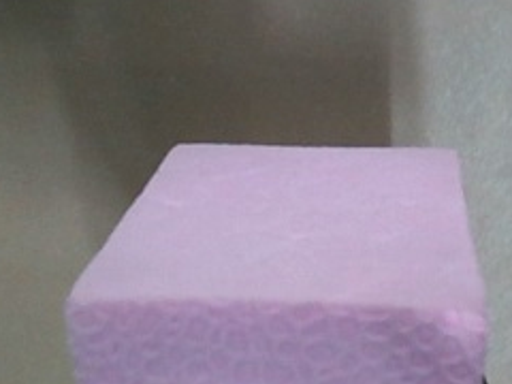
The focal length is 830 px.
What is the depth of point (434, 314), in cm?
10.9
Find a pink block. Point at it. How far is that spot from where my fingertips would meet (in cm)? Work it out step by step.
Where the fingertips would meet: at (298, 383), depth ≈ 16.4 cm
Pink block: at (278, 312), depth ≈ 11.0 cm
Forward = object depth - fingertip depth = 11.0 - 16.4 = -5.4 cm
Right of the fingertips ≈ 0.1 cm
Down from the fingertips ≈ -2.9 cm
Total distance = √(forward² + right² + down²) = √((-5.4)² + 0.1² + (-2.9)²) = 6.1 cm
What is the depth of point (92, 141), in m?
0.208
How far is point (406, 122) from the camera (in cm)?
20.9
